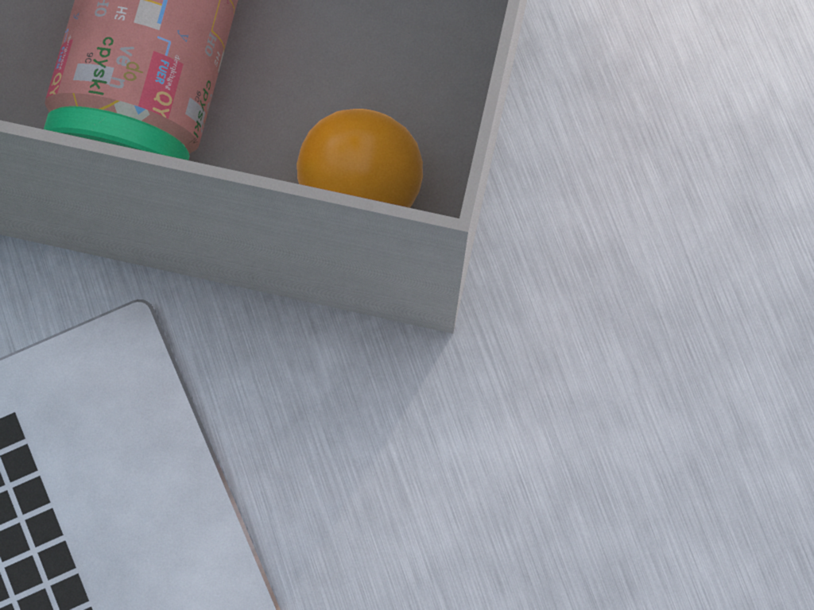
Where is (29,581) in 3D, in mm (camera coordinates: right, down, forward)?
(-201, 148, 728)

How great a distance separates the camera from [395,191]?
28.51 inches

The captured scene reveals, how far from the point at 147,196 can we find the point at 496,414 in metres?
0.245

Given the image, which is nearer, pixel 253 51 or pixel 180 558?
pixel 180 558

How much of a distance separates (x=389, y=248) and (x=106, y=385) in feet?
0.734

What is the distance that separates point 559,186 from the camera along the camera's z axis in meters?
0.785

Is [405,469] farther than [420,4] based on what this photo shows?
No

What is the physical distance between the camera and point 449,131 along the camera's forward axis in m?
0.789

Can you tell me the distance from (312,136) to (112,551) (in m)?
0.247

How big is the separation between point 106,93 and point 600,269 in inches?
11.36

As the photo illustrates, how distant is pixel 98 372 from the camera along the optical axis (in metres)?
0.752

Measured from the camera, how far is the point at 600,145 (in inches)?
31.11

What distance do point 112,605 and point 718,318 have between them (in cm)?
36.8

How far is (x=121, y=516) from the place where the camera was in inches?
28.96

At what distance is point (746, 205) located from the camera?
0.782m

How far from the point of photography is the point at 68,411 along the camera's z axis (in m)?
0.748

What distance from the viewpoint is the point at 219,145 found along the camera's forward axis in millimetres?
788

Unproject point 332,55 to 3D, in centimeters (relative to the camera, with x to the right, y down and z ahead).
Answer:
(-4.4, -14.6, 80.0)

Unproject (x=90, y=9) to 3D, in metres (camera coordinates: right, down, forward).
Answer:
(-0.168, -0.156, 0.722)

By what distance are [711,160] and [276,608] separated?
0.352 meters

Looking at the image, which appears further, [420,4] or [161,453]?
[420,4]
